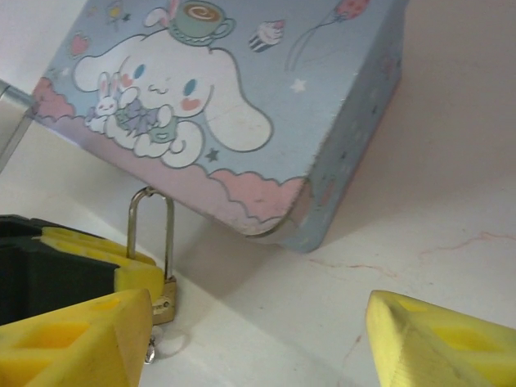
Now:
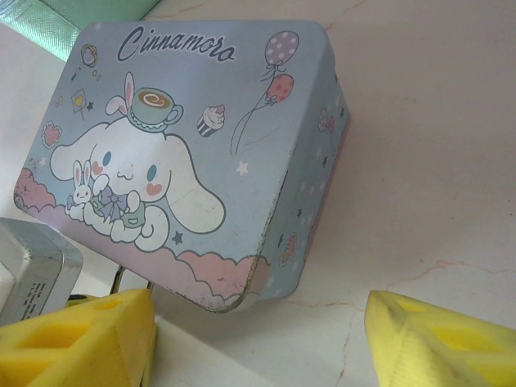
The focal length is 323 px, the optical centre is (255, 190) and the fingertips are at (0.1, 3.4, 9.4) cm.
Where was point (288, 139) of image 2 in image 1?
[356, 58]
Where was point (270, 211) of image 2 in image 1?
[327, 131]
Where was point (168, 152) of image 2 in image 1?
[211, 66]
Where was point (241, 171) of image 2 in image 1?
[297, 88]
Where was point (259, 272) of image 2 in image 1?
[303, 199]
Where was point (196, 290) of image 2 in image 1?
[229, 211]
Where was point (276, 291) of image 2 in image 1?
[305, 239]
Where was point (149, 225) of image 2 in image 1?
[180, 141]
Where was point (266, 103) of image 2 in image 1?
[335, 20]
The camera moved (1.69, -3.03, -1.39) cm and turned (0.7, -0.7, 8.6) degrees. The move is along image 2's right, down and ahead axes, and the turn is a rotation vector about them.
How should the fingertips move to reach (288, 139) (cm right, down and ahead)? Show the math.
In image 1: (356, 58)
Lens distortion: small
Without the rotation = (356, 58) rotated by (-0.7, 0.7, -8.6) degrees = (339, 48)
Parallax in y = 48 - 139 = -91 px
Pixels from centre = 48 - 190 = -142 px
Depth = (focal length * move down - pixels from centre * move ahead) / parallax = (323 * (-3.03) - (-142) * (-1.39)) / (-91) = (-978.69 - 197.38) / (-91) = -1176.07 / (-91) = 12.9 cm
Right of the camera = (x - centre x) * depth / focal length = (288 - 255) * 12.9 / 323 = 1.3 cm
Down from the camera = (y - centre y) * depth / focal length = (139 - 190) * 12.9 / 323 = -2.0 cm
From the fingertips = (right, down, depth) - fingertips = (1.3, -2.0, 12.9) - (0.1, 3.4, 9.4) = (1.2, -5.4, 3.5) cm
If I closed now, would that point be between the fingertips? no
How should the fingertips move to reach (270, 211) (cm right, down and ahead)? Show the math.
In image 1: (327, 131)
Lens distortion: small
Without the rotation = (327, 131) rotated by (-0.7, 0.7, -8.6) degrees = (322, 125)
Parallax in y = 125 - 211 = -86 px
Pixels from centre = 125 - 190 = -65 px
Depth = (focal length * move down - pixels from centre * move ahead) / parallax = (323 * (-3.03) - (-65) * (-1.39)) / (-86) = (-978.69 - 90.35) / (-86) = -1069.04 / (-86) = 12.4 cm
Right of the camera = (x - centre x) * depth / focal length = (270 - 255) * 12.4 / 323 = 0.6 cm
Down from the camera = (y - centre y) * depth / focal length = (211 - 190) * 12.4 / 323 = 0.8 cm
From the fingertips = (right, down, depth) - fingertips = (0.6, 0.8, 12.4) - (0.1, 3.4, 9.4) = (0.5, -2.6, 3.0) cm
If I closed now, would that point be between the fingertips? no
